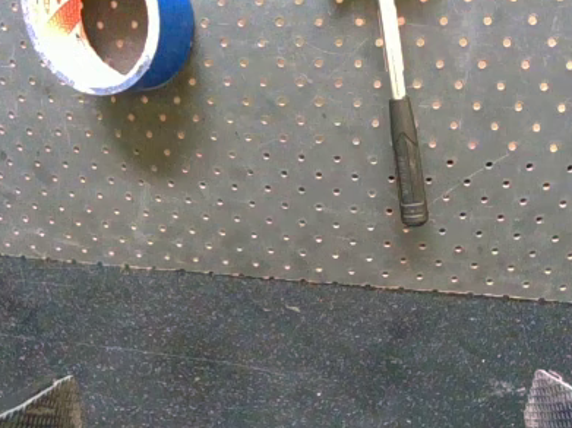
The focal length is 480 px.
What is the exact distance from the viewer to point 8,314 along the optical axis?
0.369 m

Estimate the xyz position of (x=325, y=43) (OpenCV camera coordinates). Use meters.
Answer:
(0.025, -0.108, 0.307)

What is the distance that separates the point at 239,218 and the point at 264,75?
0.363ft

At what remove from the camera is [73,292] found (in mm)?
389

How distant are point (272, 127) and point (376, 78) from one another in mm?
78

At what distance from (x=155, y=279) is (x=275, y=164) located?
0.144m

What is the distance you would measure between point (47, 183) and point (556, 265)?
1.312ft

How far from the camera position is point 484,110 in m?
0.300

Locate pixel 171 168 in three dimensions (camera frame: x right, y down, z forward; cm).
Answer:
(-8.7, -3.4, 37.2)

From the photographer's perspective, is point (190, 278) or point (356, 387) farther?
point (190, 278)

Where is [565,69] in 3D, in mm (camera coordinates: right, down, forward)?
(166, -86, 281)

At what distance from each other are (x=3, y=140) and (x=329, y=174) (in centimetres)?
26.7

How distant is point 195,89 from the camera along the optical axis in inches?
13.44

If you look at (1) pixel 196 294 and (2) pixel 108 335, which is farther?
(1) pixel 196 294

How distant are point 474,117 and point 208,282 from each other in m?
0.235

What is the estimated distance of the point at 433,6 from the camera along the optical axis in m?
0.285

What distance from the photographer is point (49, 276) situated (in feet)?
1.354

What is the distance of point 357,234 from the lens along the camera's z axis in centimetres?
35.6

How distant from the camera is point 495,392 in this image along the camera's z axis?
0.902ft

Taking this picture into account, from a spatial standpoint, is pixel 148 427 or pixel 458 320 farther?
pixel 458 320

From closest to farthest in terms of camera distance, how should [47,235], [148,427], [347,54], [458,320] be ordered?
[148,427] < [347,54] < [458,320] < [47,235]

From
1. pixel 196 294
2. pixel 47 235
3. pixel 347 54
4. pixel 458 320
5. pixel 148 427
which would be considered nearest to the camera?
pixel 148 427

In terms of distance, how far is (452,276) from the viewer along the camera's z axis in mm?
351
